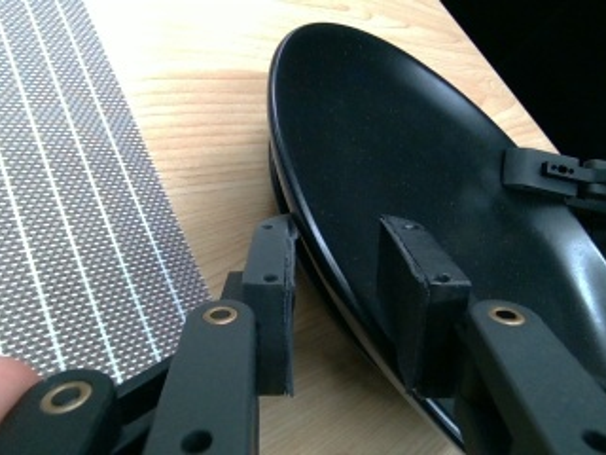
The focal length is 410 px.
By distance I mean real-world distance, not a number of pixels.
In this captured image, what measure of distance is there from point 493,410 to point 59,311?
0.385ft

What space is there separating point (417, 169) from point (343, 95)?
5.6 centimetres

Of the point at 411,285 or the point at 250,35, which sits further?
the point at 250,35

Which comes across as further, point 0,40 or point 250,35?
point 250,35

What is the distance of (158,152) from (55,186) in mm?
43

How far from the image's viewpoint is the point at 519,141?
0.44 meters

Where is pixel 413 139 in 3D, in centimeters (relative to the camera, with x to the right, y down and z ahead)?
(6.1, -4.9, 22.7)

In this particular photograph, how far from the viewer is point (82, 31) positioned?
181mm

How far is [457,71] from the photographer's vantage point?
1.453 ft

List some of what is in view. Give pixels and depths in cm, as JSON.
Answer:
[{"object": "top plate", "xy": [430, 162], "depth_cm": 22.7}]

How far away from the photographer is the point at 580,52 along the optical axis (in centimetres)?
88.6

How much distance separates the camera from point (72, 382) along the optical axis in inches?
2.29

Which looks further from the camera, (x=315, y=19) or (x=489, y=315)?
(x=315, y=19)

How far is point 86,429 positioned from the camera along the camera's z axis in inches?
1.96

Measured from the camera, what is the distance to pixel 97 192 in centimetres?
14.7

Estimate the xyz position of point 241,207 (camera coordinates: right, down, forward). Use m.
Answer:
(-0.027, -0.009, 0.181)

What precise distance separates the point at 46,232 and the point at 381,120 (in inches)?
6.40

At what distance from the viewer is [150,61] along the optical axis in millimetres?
195
